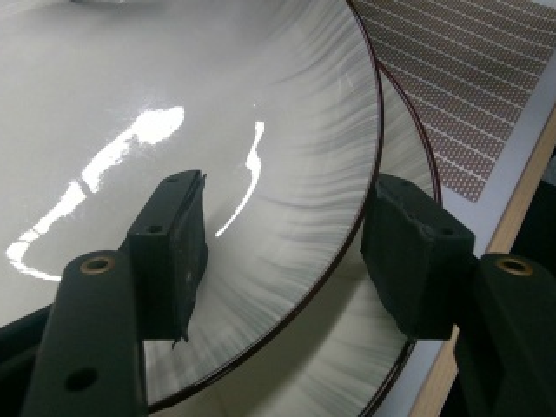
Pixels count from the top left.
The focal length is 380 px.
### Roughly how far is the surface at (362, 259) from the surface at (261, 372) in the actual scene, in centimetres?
Around 4.0 centimeters.

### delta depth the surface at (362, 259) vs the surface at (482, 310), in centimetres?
The gap is 3.6 centimeters.

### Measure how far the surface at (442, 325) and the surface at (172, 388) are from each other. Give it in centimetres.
Straight line: 6.2 centimeters.

